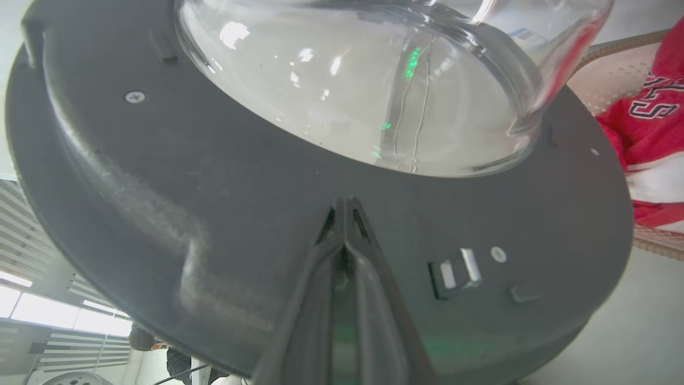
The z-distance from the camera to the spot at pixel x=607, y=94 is 0.393 metres.
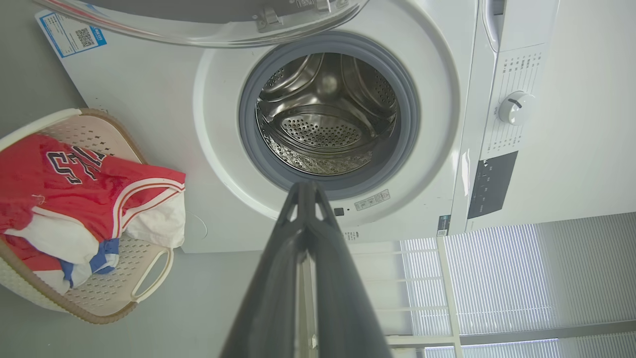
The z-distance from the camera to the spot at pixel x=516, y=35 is 0.350 metres.
